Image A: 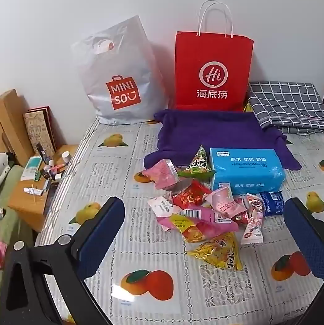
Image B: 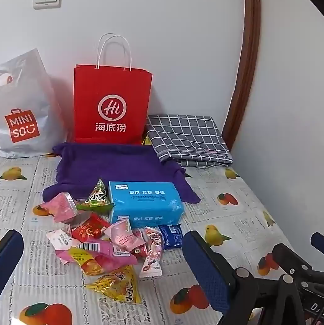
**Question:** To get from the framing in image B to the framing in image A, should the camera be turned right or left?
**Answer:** left

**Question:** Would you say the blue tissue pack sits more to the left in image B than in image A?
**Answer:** yes

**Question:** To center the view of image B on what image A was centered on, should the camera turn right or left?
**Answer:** left

